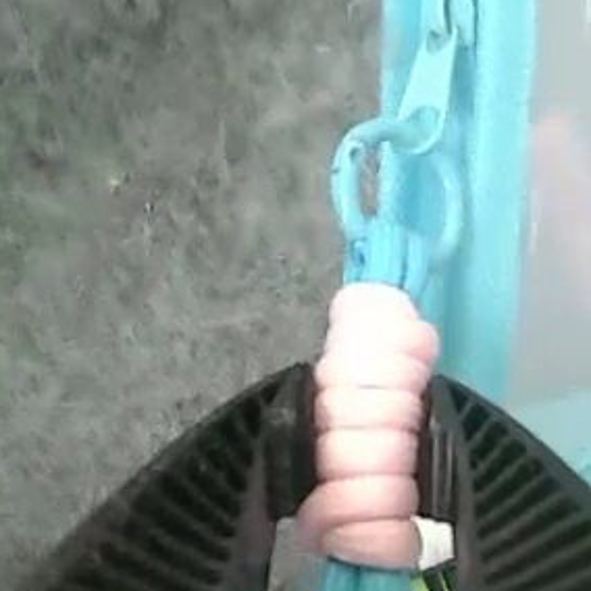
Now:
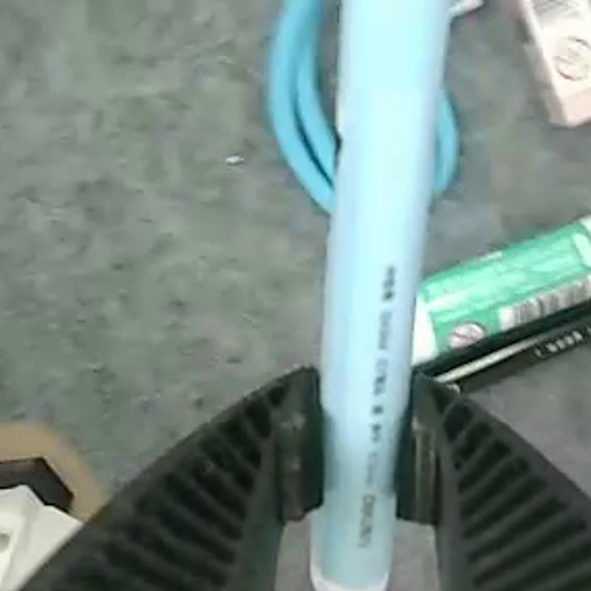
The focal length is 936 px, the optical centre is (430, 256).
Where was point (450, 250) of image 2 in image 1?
hidden
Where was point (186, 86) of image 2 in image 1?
[266, 313]
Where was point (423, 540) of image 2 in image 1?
out of view
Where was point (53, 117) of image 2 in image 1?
[156, 347]
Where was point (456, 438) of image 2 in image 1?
on the gripper
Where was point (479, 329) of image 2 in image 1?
hidden
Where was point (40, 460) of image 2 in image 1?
out of view
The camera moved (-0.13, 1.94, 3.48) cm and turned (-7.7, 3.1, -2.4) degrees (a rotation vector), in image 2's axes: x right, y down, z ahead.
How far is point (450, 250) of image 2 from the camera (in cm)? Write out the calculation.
Match in image 1: hidden, so can't triangulate
Depth ≈ 24.7 cm
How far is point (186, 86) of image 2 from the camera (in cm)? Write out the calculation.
Match in image 1: (266, 313)
Lens distortion: small
With the camera's turn undone = (266, 313) rotated by (7.7, -3.1, 2.4) degrees = (213, 179)
Disparity in y = 179 - 86 = 93 px
Pixels from centre = 179 - 256 = -77 px
Depth = (focal length × move down - pixels from centre × move ahead) / disparity = (936 × 1.94 - (-77) × 3.48) / 93 = (1815.84 - (-267.96)) / 93 = 2083.8 / 93 = 22.4 cm
